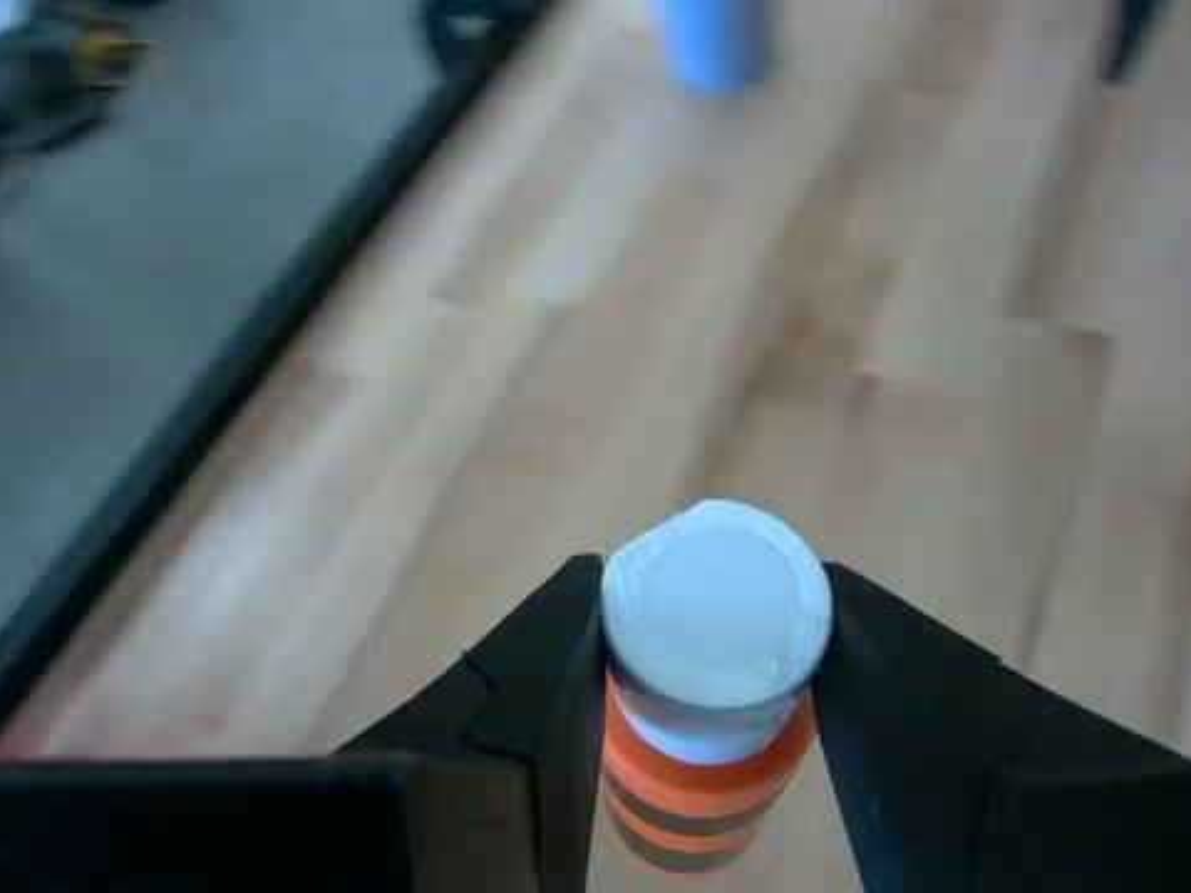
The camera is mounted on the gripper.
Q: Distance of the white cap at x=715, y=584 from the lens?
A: 9.3 cm.
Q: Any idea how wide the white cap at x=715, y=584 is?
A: 2.6 cm.
